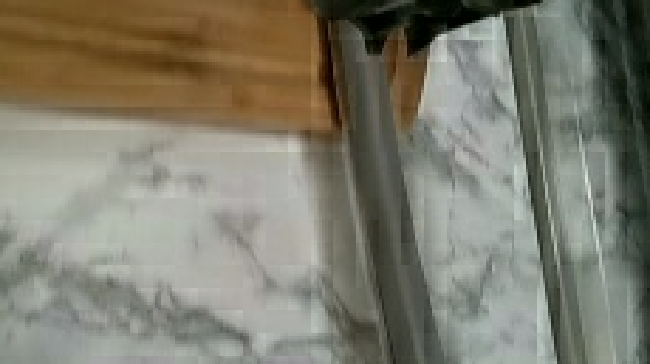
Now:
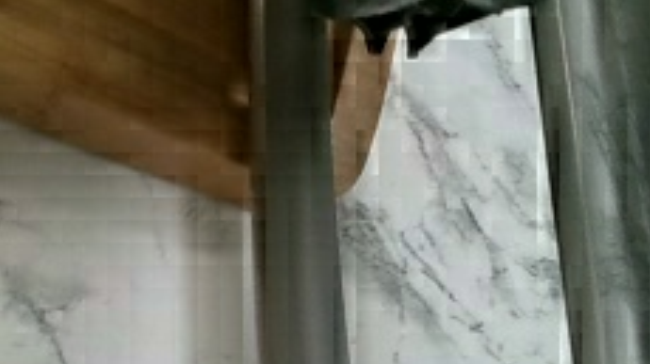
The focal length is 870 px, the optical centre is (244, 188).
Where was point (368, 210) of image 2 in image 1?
[424, 120]
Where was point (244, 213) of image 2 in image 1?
[343, 145]
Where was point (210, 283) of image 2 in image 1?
[328, 194]
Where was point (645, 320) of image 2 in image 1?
[632, 151]
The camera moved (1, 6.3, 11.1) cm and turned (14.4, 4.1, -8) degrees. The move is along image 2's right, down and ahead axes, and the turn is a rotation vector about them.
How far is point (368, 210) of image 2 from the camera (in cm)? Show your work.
In image 1: (424, 120)
Lens distortion: small
Without the rotation = (424, 120) rotated by (-14.4, -4.1, 8) degrees = (354, 361)
Disparity in y = 361 - 210 = 151 px
Pixels from centre = 361 - 188 = 173 px
Depth = (focal length × move down - pixels from centre × move ahead) / disparity = (870 × 6.3 - 173 × 11.1) / 151 = (5481 - 1920.3) / 151 = 3560.7 / 151 = 23.6 cm
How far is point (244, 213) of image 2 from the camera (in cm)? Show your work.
In image 1: (343, 145)
Lens distortion: small
Without the rotation = (343, 145) rotated by (-14.4, -4.1, 8) degrees = (271, 375)
Disparity in y = 375 - 213 = 162 px
Pixels from centre = 375 - 188 = 187 px
Depth = (focal length × move down - pixels from centre × move ahead) / disparity = (870 × 6.3 - 187 × 11.1) / 162 = (5481 - 2075.7) / 162 = 3405.3 / 162 = 21.0 cm
